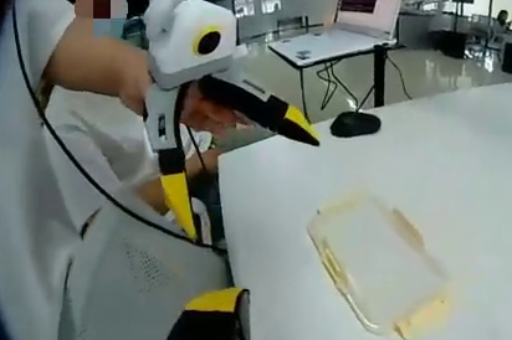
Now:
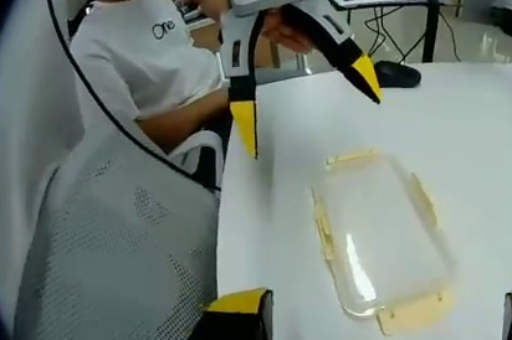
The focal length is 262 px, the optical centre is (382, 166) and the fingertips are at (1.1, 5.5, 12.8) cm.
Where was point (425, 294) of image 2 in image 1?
[429, 301]
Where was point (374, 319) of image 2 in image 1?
[394, 330]
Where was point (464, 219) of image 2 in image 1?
[446, 237]
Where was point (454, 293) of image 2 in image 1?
[454, 295]
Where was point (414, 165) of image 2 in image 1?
[394, 201]
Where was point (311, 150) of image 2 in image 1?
[299, 203]
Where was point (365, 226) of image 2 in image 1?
[364, 258]
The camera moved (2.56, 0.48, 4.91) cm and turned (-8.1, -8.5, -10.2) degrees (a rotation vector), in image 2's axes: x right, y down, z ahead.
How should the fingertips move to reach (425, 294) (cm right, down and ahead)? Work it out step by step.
In image 1: (429, 301)
Lens distortion: too large to triangulate
Estimated depth ~ 20.3 cm
Right of the camera ~ 3.6 cm
Down from the camera ~ 11.0 cm
Offset = (right, down, depth) - fingertips = (3.6, 11.0, 20.3) - (1.1, 5.5, 12.8) = (2.5, 5.5, 7.5) cm
Is that point where the fingertips would close? no
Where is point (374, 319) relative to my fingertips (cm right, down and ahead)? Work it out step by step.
In image 1: (394, 330)
Lens distortion: too large to triangulate
Estimated depth ~ 18.7 cm
Right of the camera ~ -0.7 cm
Down from the camera ~ 12.5 cm
Offset = (right, down, depth) - fingertips = (-0.7, 12.5, 18.7) - (1.1, 5.5, 12.8) = (-1.8, 7.0, 5.9) cm
Is that point where the fingertips would close? no
